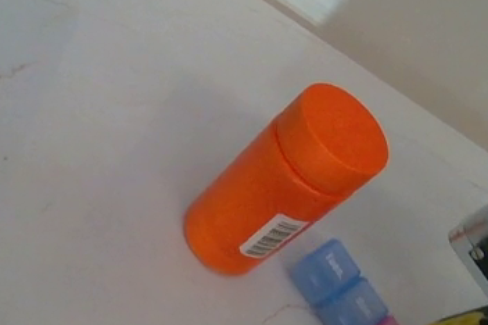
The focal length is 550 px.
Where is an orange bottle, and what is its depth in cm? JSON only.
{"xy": [323, 146], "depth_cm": 22.8}
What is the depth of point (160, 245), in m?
0.303
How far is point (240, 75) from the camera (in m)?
0.412
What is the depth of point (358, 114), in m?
0.250
